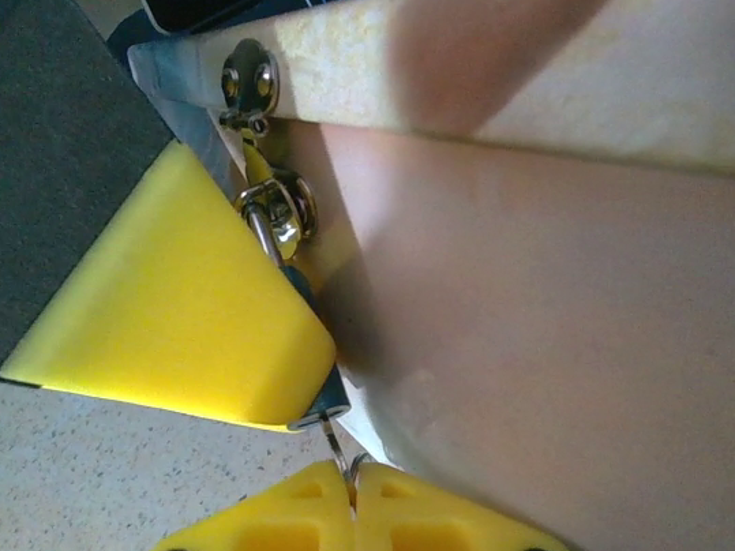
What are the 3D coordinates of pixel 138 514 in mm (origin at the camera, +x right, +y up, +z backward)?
(-109, -114, -245)

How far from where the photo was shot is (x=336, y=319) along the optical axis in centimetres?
9.5

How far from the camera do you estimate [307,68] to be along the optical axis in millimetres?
71

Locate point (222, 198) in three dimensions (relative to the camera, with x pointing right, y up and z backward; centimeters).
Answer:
(-1.9, 1.0, -6.9)

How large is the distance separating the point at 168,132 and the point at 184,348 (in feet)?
0.09

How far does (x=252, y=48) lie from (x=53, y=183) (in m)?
0.03

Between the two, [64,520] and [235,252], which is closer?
[235,252]

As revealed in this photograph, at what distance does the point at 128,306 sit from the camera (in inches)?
2.46

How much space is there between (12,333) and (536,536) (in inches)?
2.65

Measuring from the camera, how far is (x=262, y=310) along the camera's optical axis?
0.240ft

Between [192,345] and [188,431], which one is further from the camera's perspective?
[188,431]

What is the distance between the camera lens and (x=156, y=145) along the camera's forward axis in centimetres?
6.5

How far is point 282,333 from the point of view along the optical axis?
7.6 centimetres

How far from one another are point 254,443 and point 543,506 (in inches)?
7.82

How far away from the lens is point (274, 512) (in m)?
0.07

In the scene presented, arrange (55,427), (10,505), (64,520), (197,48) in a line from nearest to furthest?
(197,48) → (64,520) → (10,505) → (55,427)

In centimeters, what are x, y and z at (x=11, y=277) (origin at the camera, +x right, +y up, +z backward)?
(-4.1, 0.0, -5.9)

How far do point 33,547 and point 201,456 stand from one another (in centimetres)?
10.6

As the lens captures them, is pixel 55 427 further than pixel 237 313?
Yes

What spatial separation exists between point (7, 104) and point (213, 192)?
0.99 inches

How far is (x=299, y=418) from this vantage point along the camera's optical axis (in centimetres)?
8.2

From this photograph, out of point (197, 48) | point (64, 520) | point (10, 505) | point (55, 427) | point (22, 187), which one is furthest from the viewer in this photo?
point (55, 427)

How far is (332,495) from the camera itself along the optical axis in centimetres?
7.7
